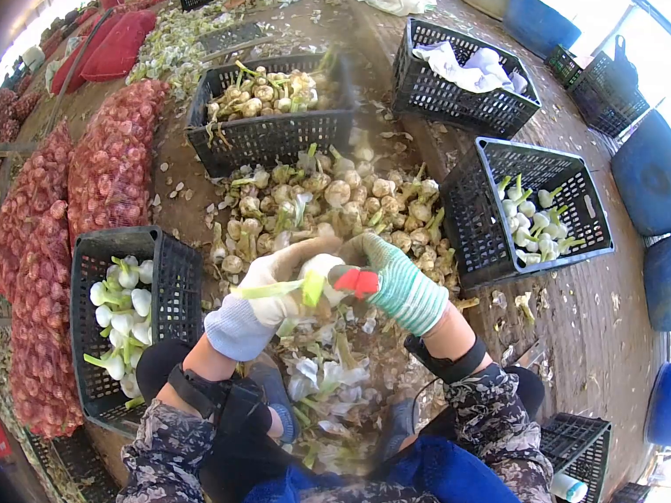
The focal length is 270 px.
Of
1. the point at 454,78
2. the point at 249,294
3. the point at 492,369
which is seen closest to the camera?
the point at 249,294

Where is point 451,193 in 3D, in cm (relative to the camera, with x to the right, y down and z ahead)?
(29.2, -15.0, 63.2)

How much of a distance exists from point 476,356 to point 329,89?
0.765 m

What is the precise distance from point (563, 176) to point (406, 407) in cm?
82.1

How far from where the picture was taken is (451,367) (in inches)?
9.70

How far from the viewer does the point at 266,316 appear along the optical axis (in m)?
0.238

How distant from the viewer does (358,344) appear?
65.7cm

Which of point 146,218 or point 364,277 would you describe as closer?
point 364,277

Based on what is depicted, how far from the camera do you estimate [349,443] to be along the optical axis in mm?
537

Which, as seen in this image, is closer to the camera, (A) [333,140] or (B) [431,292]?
(B) [431,292]

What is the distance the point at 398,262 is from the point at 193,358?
9.10 inches

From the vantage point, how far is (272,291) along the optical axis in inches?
8.18

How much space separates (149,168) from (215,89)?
0.336 m

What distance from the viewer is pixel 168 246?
0.471 m

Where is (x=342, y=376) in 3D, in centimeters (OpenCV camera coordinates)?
(1.1, 29.5, 59.2)

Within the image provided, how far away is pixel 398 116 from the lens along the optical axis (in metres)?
0.873

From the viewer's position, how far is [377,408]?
601 mm

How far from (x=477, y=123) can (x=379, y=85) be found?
431mm

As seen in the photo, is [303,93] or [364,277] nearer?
[364,277]

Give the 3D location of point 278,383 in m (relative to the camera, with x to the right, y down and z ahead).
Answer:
(-0.136, 0.304, 0.563)

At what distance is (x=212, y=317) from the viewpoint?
0.796 ft

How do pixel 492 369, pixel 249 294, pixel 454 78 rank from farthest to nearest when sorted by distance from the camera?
1. pixel 454 78
2. pixel 492 369
3. pixel 249 294

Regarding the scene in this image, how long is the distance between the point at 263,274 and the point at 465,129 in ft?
2.694
